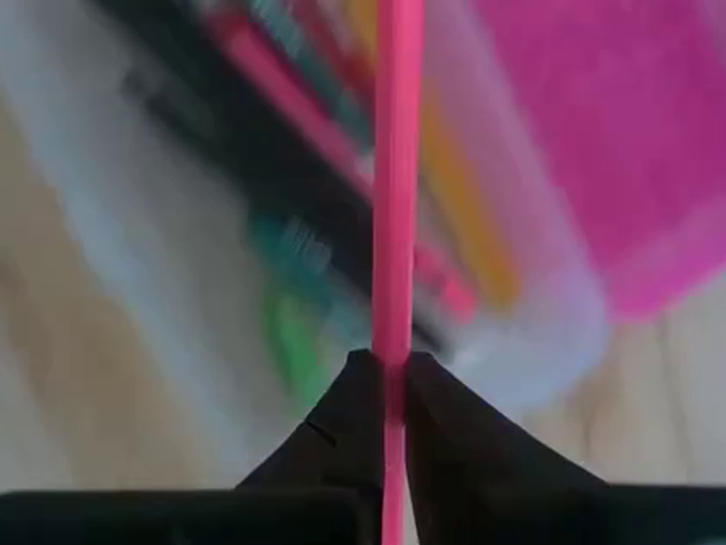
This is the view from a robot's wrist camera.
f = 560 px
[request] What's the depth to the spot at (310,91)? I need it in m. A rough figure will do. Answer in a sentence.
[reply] The camera is 0.18 metres from the spot at (310,91).
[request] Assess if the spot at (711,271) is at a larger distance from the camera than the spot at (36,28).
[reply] Yes
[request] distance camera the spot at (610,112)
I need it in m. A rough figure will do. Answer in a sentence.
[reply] The camera is 0.23 metres from the spot at (610,112).
